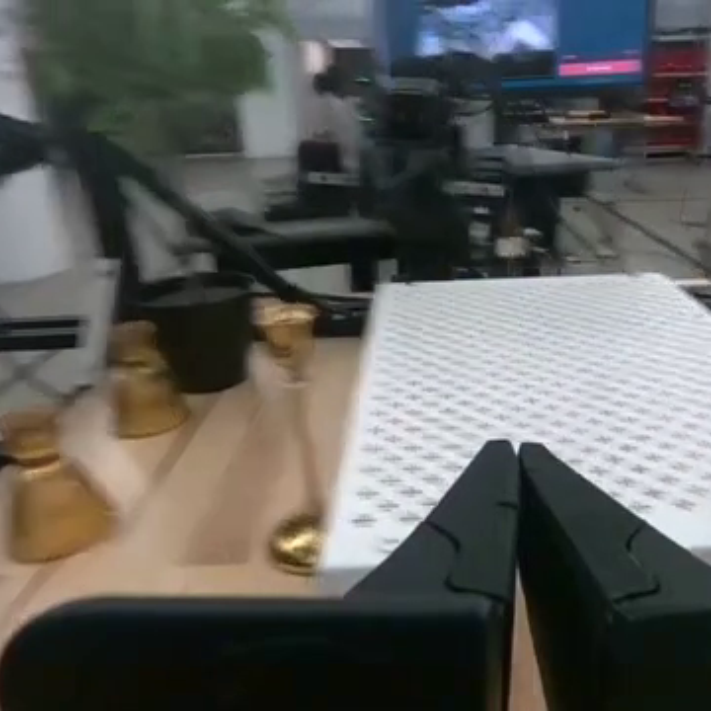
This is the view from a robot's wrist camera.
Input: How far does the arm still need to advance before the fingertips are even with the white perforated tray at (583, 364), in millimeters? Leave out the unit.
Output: 215
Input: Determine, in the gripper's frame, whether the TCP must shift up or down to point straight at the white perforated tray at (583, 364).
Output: down
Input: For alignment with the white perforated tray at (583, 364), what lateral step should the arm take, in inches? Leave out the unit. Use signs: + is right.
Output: 2.2
